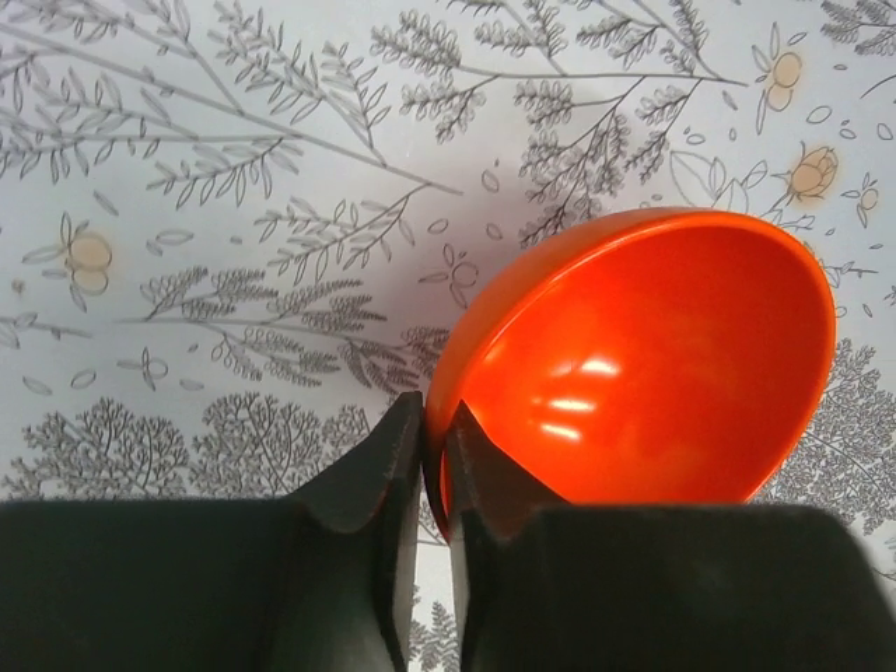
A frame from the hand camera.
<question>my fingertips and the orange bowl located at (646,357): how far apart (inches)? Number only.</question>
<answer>2.6</answer>
